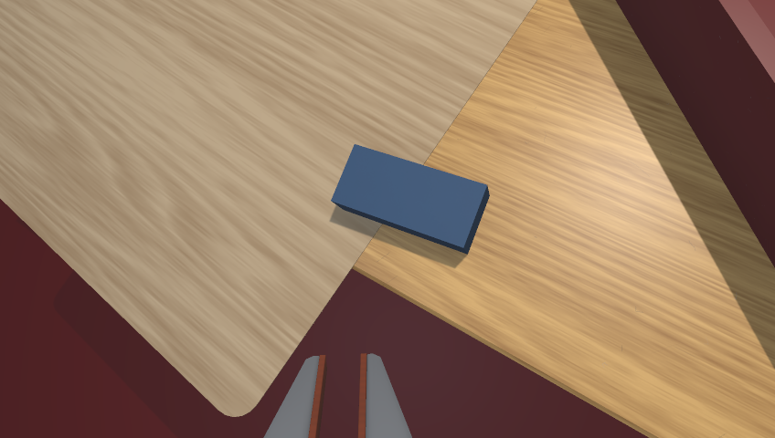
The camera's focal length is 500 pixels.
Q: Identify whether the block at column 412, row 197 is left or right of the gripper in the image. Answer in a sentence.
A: The block at column 412, row 197 is positioned to the gripper's right.
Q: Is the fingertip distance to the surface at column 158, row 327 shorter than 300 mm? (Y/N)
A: Y
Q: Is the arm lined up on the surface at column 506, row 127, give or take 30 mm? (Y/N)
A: N
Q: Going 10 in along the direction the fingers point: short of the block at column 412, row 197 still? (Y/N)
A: N
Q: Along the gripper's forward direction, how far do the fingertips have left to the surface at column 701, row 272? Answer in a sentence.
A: Looking down the gripper's axis, the fingertips are behind the surface at column 701, row 272 by 8.4 cm.
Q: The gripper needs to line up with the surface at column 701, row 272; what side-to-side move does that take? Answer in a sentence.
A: To be in line with the surface at column 701, row 272, the fingertips should slide 14.5 cm right.
